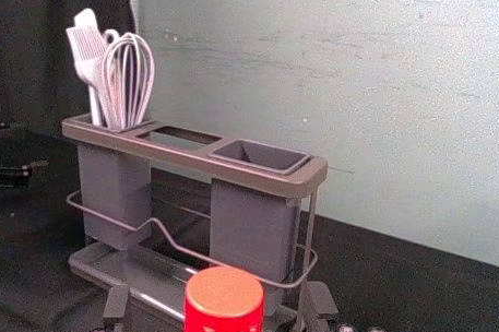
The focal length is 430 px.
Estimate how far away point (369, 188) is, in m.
0.819
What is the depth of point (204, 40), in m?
0.937
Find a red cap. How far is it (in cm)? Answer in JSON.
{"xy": [224, 305], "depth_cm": 14.7}
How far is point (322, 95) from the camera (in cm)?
82.3
